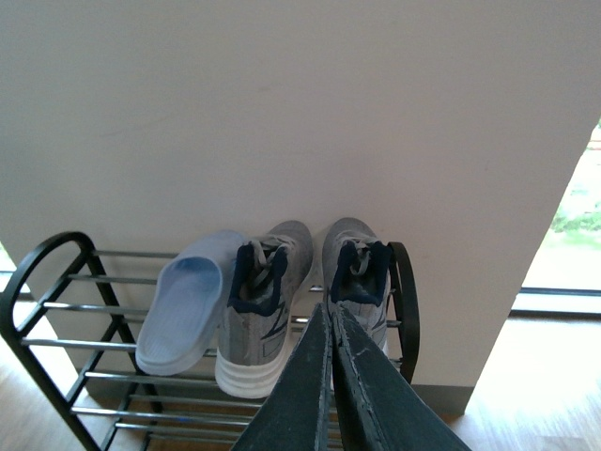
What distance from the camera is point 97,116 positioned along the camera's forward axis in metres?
0.502

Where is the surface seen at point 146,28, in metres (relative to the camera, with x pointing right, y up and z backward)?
(-0.183, 0.238, -0.438)

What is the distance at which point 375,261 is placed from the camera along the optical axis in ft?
1.328

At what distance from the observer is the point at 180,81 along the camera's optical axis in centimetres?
46.9

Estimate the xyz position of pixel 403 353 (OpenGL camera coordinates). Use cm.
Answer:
(11.3, -13.7, -41.1)

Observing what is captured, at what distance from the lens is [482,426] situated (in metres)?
0.887

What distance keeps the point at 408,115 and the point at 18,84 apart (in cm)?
50.8

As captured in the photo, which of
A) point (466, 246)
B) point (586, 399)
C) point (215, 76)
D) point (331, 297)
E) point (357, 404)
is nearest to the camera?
point (357, 404)

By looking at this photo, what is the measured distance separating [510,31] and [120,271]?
67.0 centimetres

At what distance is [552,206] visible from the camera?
1.726 feet

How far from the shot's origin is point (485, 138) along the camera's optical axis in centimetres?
48.1

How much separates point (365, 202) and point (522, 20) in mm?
279

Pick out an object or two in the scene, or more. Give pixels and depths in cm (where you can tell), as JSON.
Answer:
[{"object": "racked sandal", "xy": [187, 301], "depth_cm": 47.9}, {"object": "rack", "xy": [42, 259]}, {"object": "sneakers", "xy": [268, 310], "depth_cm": 35.9}]

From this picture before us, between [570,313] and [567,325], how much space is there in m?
0.041

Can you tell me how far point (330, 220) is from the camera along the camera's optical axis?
569 mm

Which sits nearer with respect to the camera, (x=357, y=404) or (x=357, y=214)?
(x=357, y=404)

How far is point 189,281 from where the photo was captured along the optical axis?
51.0 cm

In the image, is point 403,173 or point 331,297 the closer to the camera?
point 331,297
